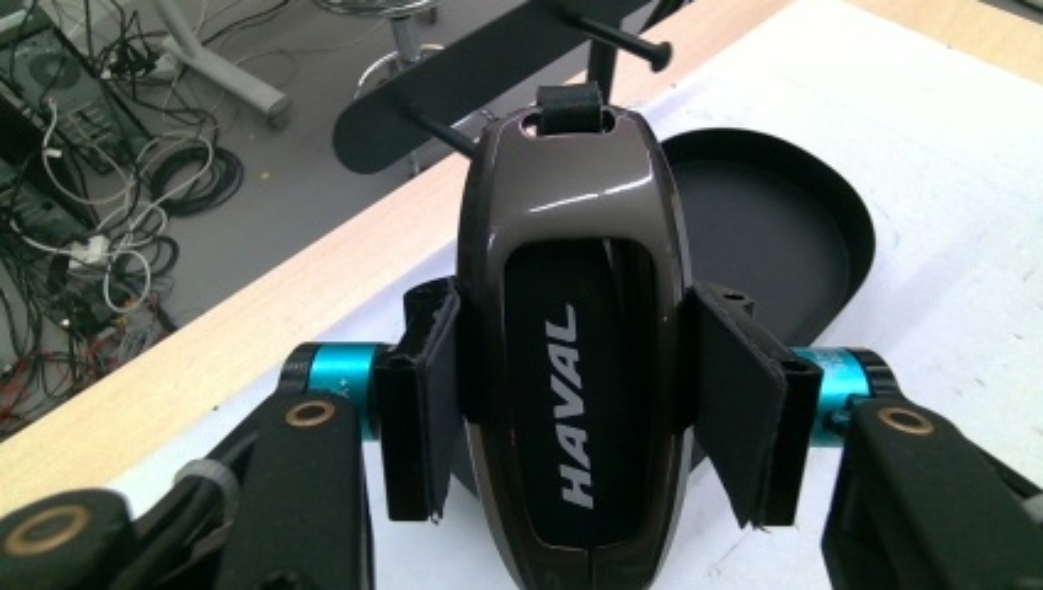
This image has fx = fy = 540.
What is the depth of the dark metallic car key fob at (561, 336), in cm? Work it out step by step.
Actual size ≈ 3.4 cm
Edge pixels: (463, 336), (680, 336)
Apparent size = 680 − 463 = 217 px
Distance = focal length × actual size / apparent size = 540 × 3.4 / 217 = 8.5 cm
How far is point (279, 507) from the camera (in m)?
0.051
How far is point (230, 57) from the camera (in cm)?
160.1
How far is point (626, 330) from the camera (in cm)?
8.3
